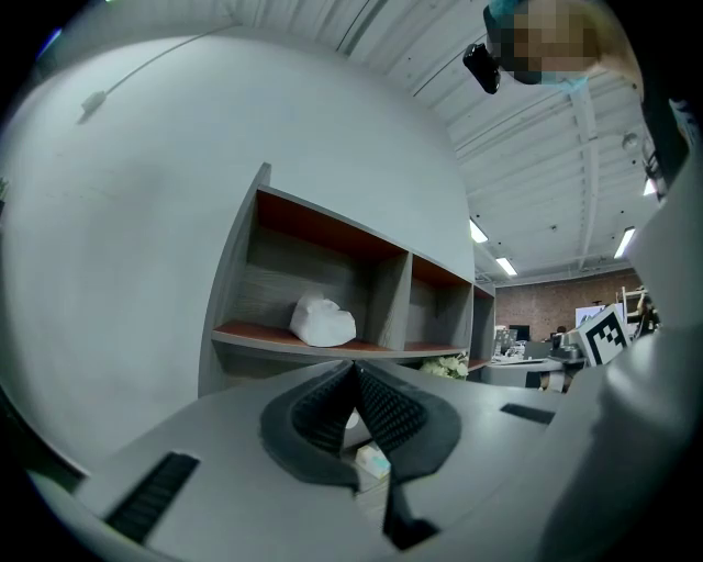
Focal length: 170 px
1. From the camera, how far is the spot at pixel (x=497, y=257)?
About 283.4 centimetres
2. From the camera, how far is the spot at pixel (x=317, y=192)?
About 38.9 centimetres
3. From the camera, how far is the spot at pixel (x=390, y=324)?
About 33.1 centimetres
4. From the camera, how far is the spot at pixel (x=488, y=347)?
About 54.4 centimetres
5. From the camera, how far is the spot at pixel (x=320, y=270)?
About 37.1 centimetres
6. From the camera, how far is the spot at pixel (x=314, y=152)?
About 39.7 centimetres
